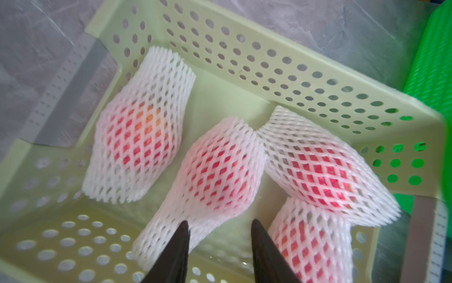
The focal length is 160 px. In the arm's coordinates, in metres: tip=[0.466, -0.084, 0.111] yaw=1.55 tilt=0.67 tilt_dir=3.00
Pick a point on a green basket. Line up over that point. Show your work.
Green basket: at (63, 234)
Going straight down, the gripper lands at: (217, 215)
Offset right in the picture ≈ -0.121 m
Offset up in the picture ≈ -0.014 m
Picture right, in the arm's axes = (cos(yaw), sin(yaw)) = (cos(1.55), sin(1.55)) = (0.021, 1.000)
Picture up, in the arm's axes = (-sin(yaw), cos(yaw)) = (-1.000, 0.021)
Move = offset right * picture right + offset up * picture up = -0.121 * (0.021, 1.000) + (-0.014) * (-1.000, 0.021) = (0.011, -0.121) m
Target = tip + move = (0.466, -0.084) + (0.011, -0.121) = (0.477, -0.205) m
Distance to move = sqrt(0.011^2 + (-0.121)^2) = 0.121 m
Lined up before moving (within 0.02 m)? 0.121 >= 0.02, so no
